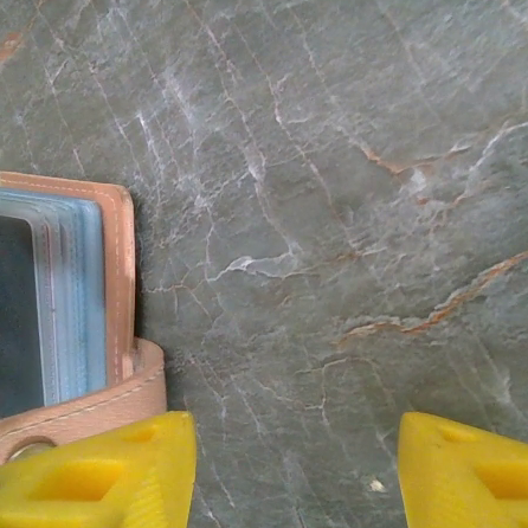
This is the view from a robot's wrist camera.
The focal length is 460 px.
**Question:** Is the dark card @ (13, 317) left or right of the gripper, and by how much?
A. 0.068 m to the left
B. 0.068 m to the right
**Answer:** A

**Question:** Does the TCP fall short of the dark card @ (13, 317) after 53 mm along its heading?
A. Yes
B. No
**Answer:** B

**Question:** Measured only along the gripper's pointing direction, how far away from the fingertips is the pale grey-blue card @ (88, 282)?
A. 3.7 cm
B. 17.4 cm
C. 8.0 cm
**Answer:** A

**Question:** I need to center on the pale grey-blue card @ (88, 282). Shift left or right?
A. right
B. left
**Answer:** B

